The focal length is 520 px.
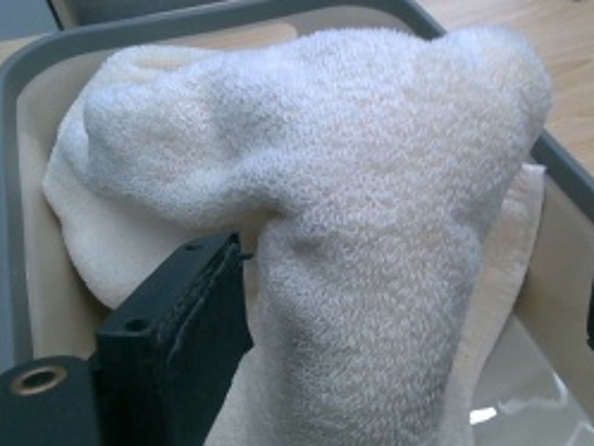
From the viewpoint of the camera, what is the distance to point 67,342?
0.603ft

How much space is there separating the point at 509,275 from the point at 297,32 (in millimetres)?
170

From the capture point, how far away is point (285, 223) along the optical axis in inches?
4.72

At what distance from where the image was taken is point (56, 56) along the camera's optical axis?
0.252 meters

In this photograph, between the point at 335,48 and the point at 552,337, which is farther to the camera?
the point at 552,337

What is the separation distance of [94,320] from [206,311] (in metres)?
0.151

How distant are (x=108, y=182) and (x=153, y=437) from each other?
107mm

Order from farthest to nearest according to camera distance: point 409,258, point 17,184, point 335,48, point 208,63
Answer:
point 17,184, point 208,63, point 335,48, point 409,258

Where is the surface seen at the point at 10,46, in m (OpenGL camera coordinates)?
(-0.209, 0.130, -0.414)

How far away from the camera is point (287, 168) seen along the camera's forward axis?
11.5cm

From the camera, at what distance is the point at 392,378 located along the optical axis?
4.25 inches

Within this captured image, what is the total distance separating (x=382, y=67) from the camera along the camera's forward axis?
4.71 inches

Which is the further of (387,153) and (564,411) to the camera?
(564,411)

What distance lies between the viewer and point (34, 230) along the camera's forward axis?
0.196m

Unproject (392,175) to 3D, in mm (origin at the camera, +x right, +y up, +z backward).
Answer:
(21, 10, -111)

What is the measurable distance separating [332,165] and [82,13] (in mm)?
1718

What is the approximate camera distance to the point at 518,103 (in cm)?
12.6

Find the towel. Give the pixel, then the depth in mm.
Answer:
(337, 163), 112 mm
